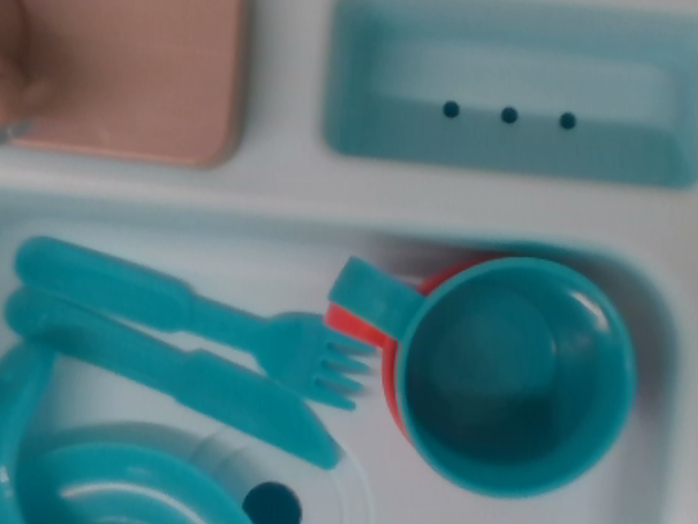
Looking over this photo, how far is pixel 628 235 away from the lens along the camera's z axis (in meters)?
0.27

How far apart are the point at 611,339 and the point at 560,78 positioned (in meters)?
0.08

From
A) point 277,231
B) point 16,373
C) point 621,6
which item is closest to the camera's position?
point 621,6

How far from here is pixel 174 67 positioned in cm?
26.4

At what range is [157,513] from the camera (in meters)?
0.33

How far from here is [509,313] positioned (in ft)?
1.02

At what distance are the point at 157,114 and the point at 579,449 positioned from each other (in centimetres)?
12.8

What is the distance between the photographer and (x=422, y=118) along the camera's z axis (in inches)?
12.51

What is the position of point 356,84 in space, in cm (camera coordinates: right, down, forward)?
(0.2, -4.6, 30.7)

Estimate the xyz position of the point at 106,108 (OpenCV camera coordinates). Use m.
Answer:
(-0.054, -0.034, 0.264)

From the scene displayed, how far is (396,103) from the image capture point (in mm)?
318

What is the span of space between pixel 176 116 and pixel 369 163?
0.151ft

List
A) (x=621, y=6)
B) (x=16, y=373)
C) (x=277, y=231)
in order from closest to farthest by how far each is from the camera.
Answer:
1. (x=621, y=6)
2. (x=277, y=231)
3. (x=16, y=373)

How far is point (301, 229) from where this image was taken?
29.6 cm

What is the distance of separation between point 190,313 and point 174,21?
0.10m

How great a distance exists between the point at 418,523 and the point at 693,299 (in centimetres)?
11.1

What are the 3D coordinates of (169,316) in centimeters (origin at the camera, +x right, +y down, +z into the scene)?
(-5.2, 1.6, 33.9)

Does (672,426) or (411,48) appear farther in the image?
(411,48)

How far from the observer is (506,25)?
0.969 ft

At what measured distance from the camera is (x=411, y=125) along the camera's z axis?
12.50 inches

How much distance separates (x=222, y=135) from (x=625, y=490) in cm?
14.6

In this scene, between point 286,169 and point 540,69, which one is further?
point 540,69

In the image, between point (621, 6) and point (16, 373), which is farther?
point (16, 373)
